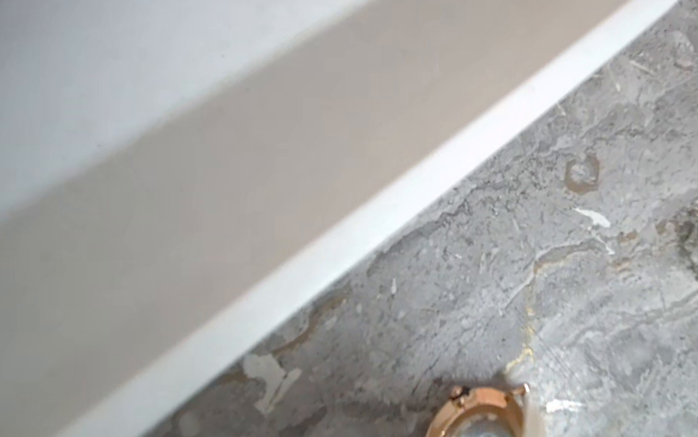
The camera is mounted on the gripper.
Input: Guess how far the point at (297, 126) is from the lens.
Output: The point at (297, 126) sits about 12.8 cm away.
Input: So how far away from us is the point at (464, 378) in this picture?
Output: 13.1 cm, roughly.
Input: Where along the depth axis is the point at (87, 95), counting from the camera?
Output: 12.6 cm or so.
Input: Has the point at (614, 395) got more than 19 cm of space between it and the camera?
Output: no
